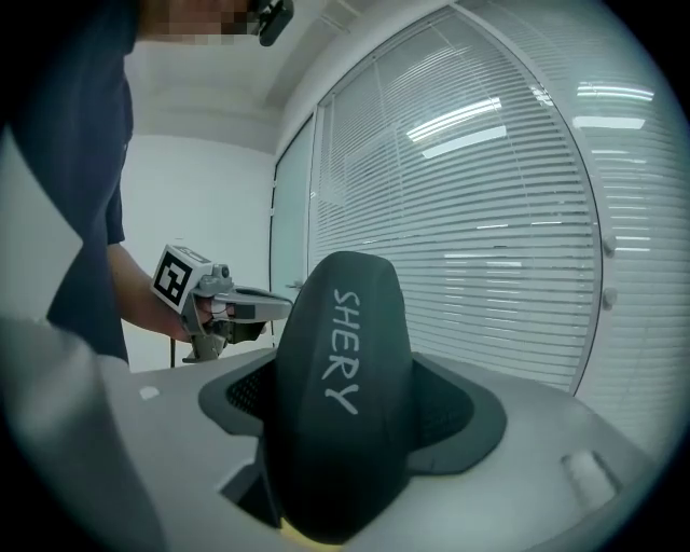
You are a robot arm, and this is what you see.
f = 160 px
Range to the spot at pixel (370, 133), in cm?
57.7 cm.
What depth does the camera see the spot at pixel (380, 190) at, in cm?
55.8 cm.
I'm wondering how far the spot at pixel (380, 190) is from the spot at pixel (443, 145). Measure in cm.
26.3 cm.
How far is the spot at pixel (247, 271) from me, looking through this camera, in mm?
1671 mm.
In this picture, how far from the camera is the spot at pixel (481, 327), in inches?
12.5 in.
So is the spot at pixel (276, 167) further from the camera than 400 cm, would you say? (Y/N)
N.
